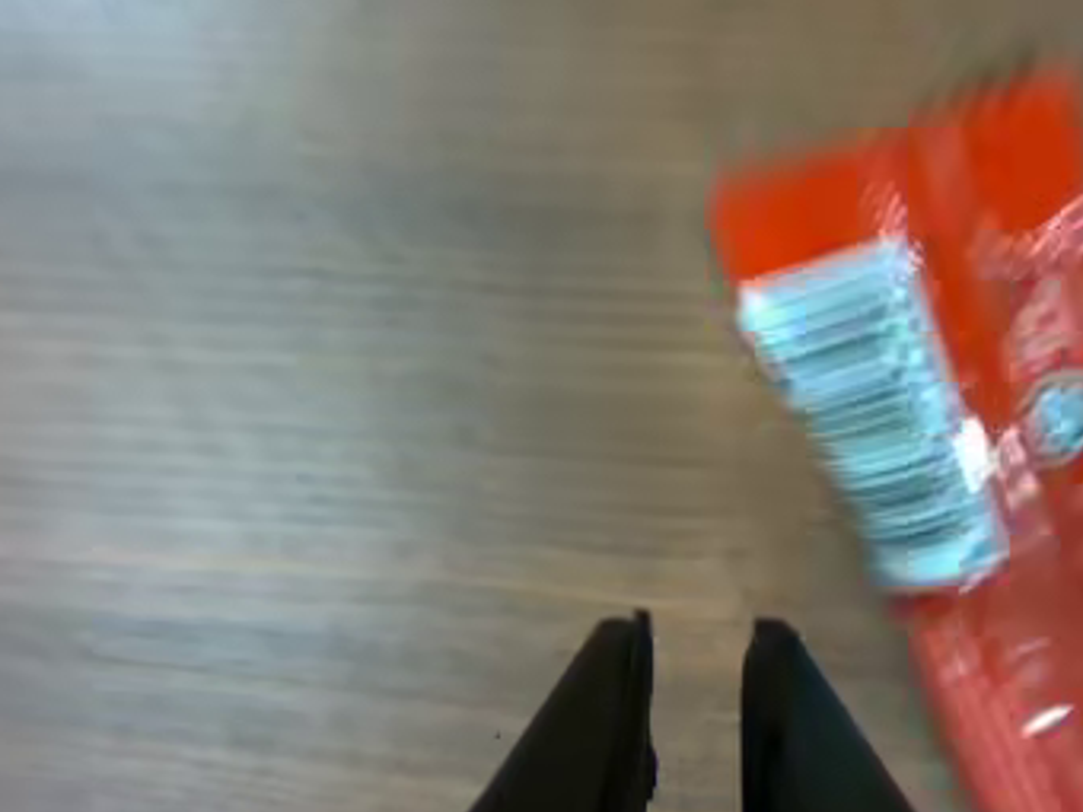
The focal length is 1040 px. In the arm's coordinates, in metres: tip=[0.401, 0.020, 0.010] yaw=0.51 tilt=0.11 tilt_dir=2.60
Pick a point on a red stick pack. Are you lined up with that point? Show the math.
Red stick pack: pixel (918, 246)
Where the gripper would land: (703, 553)
Offset right in the picture ≈ 0.020 m
Offset up in the picture ≈ 0.037 m
Picture right, in the arm's axes = (cos(yaw), sin(yaw)) = (cos(0.51), sin(0.51)) = (0.873, 0.488)
Picture up, in the arm's axes = (-sin(yaw), cos(yaw)) = (-0.488, 0.873)
Move = offset right × picture right + offset up × picture up = 0.020 × (0.873, 0.488) + 0.037 × (-0.488, 0.873) = (-0.001, 0.042) m
New position = tip + move = (0.401, 0.020) + (-0.001, 0.042) = (0.400, 0.062) m
Length of the move = √((-0.001)² + 0.042²) = 0.042 m
Lined up (within 0.02 m)? 0.042 ≥ 0.02, so no
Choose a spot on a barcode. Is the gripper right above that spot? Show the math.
Barcode: pixel (836, 320)
Where the gripper would land: (703, 553)
Offset right in the picture ≈ 0.012 m
Offset up in the picture ≈ 0.030 m
Picture right, in the arm's axes = (cos(yaw), sin(yaw)) = (cos(0.51), sin(0.51)) = (0.873, 0.488)
Picture up, in the arm's axes = (-sin(yaw), cos(yaw)) = (-0.488, 0.873)
Move = offset right × picture right + offset up × picture up = 0.012 × (0.873, 0.488) + 0.030 × (-0.488, 0.873) = (-0.004, 0.032) m
New position = tip + move = (0.401, 0.020) + (-0.004, 0.032) = (0.397, 0.052) m
Length of the move = √((-0.004)² + 0.032²) = 0.032 m
Lined up (within 0.02 m)? 0.032 ≥ 0.02, so no
